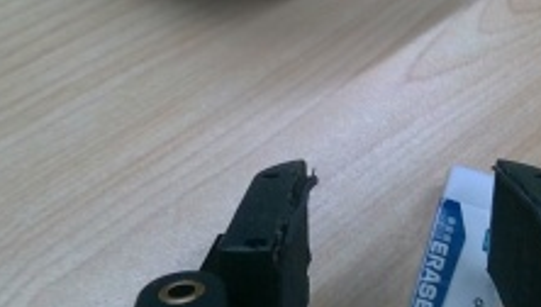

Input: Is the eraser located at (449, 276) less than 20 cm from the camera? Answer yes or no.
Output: Yes
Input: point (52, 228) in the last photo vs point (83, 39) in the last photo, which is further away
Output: point (83, 39) in the last photo
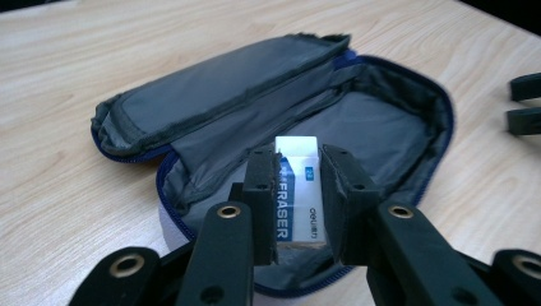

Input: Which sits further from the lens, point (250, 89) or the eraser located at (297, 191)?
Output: point (250, 89)
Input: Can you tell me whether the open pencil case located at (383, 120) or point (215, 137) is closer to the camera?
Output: point (215, 137)
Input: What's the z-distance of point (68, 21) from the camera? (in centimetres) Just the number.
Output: 30.9
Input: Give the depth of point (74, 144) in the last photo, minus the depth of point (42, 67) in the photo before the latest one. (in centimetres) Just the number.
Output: 4.8
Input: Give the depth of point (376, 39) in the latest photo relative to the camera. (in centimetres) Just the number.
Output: 33.9
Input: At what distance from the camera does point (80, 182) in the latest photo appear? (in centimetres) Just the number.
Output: 19.2
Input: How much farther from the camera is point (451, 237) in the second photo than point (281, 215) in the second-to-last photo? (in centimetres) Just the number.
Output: 11.0
